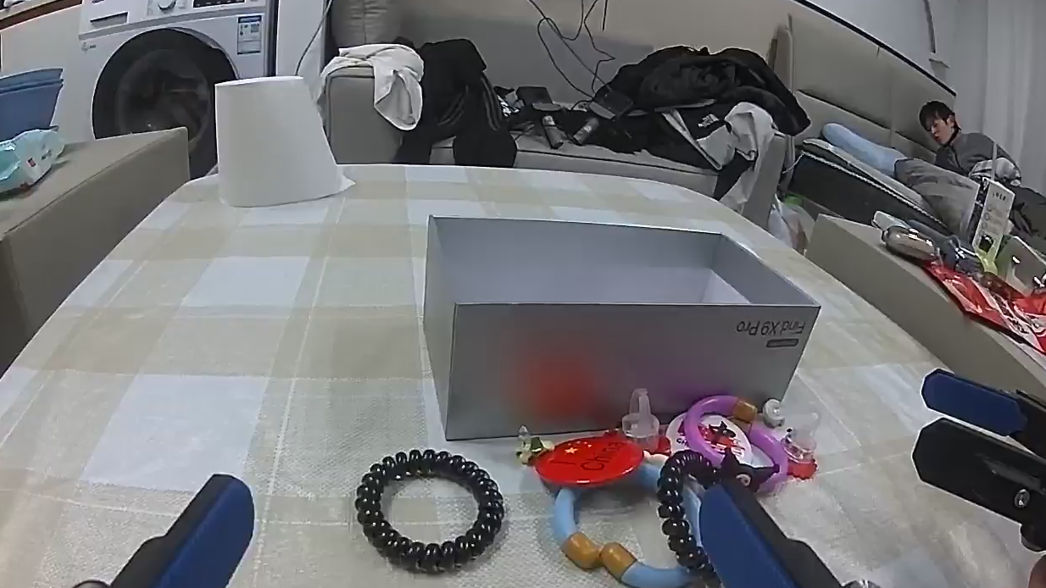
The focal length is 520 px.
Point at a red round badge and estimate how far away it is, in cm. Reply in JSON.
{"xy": [588, 462], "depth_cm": 18.9}
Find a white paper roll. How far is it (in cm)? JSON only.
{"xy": [272, 141], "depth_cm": 43.1}
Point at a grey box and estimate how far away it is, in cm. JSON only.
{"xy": [546, 320], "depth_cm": 19.1}
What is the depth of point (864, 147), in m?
1.647
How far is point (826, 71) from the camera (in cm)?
178.2
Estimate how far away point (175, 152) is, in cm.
56.7
